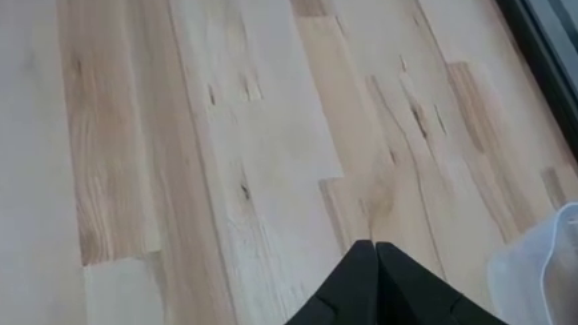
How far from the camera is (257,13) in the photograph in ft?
1.214

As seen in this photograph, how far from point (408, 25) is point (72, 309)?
34.7 centimetres

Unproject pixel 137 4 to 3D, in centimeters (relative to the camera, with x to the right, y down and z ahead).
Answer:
(-11.4, -12.0, 34.9)

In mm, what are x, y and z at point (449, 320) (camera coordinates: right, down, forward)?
(24, 24, 63)

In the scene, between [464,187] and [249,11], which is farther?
[249,11]

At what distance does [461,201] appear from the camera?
0.329 m

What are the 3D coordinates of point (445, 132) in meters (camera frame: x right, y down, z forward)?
(0.132, -0.025, 0.356)

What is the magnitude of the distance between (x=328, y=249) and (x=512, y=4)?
0.323 m

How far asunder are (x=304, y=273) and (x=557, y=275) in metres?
0.203

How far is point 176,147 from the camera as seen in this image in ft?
0.997

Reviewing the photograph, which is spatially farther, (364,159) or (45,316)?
(364,159)

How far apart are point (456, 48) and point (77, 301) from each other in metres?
0.365

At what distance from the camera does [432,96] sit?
36.9 centimetres

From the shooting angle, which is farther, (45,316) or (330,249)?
(330,249)

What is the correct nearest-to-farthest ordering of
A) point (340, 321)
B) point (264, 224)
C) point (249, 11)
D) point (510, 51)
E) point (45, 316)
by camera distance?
point (340, 321)
point (45, 316)
point (264, 224)
point (249, 11)
point (510, 51)

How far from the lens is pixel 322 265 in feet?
0.939

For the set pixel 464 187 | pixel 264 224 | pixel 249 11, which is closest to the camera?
pixel 264 224

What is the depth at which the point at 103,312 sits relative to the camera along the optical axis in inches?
9.91

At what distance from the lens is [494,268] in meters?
0.303

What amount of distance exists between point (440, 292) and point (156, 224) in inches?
9.18

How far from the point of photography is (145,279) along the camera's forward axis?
0.863 feet

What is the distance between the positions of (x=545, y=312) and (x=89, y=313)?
0.871 feet

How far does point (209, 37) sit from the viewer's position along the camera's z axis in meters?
0.349
